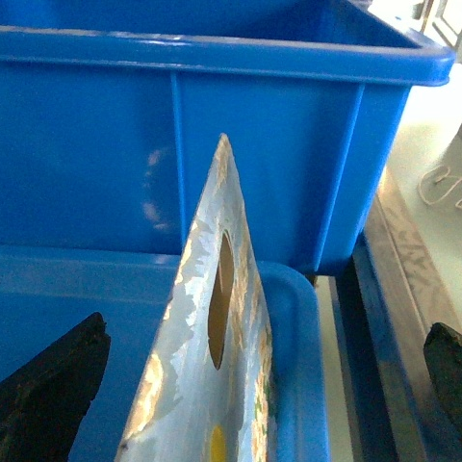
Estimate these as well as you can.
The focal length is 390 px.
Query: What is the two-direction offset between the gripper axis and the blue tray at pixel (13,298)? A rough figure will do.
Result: The gripper should go 18 cm to the left and 11 cm down.
